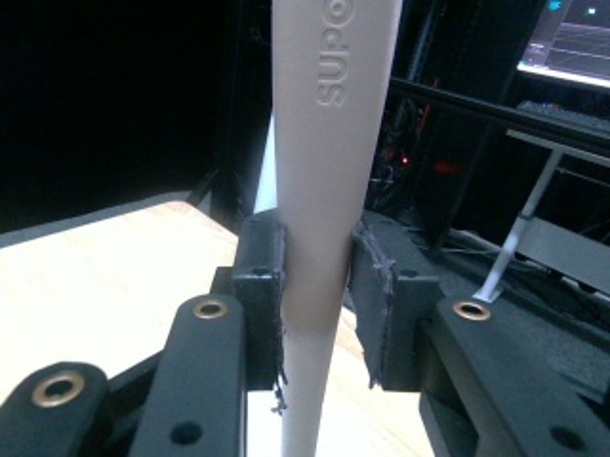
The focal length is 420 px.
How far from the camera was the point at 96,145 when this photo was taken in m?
1.235

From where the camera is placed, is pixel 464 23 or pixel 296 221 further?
pixel 464 23

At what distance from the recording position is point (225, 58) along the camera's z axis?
4.114 ft

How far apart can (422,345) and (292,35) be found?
59 mm

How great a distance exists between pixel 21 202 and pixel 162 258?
90.5 cm

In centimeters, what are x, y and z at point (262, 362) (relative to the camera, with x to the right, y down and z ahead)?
(-0.8, 2.5, 7.8)

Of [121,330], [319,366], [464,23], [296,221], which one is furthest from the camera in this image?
[464,23]

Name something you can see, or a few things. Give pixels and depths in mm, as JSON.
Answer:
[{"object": "beige handle", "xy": [328, 162], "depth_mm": 83}]

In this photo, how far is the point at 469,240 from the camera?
1905 millimetres

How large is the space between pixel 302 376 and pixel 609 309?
1913 millimetres

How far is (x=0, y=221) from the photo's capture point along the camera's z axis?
115.3cm

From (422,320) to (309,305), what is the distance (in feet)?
0.109

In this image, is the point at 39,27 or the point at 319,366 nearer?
the point at 319,366

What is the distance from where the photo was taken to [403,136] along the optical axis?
182.9 cm

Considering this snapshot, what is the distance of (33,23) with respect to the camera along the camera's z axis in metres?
0.975

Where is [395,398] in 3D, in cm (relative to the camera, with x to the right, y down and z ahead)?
(8.9, 17.0, 41.9)

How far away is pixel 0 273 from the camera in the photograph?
0.461m

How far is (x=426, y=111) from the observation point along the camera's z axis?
1.778 meters
